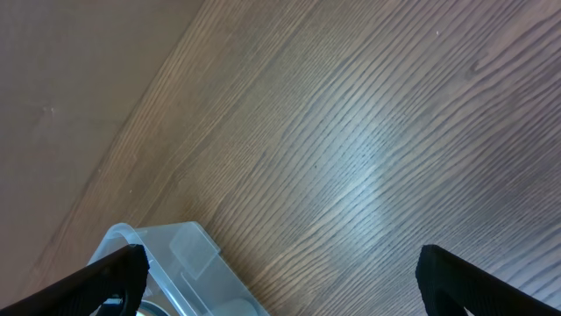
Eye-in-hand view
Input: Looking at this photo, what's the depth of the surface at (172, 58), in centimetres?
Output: About 49 centimetres.
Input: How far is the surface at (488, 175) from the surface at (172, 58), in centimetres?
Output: That's roughly 49 centimetres.
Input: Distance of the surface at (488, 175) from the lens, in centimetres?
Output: The camera is 30 centimetres from the surface at (488, 175).
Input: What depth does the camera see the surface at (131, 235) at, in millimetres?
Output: Approximately 339 millimetres.
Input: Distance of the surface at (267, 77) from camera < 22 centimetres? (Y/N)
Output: N
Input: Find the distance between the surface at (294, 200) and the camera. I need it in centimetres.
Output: Estimated at 39 centimetres.
